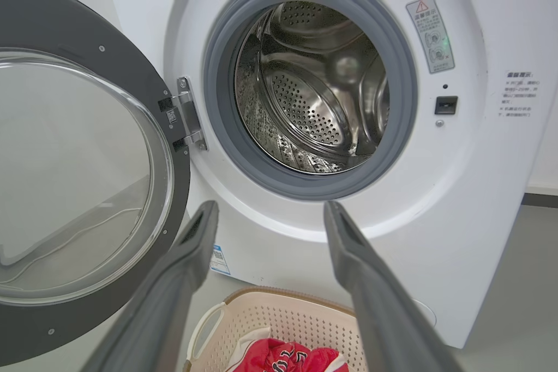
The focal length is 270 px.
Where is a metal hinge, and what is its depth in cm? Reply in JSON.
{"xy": [182, 101], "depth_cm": 49.7}
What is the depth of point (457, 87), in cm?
30.6
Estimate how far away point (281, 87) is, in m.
0.799
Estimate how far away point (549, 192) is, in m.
0.780
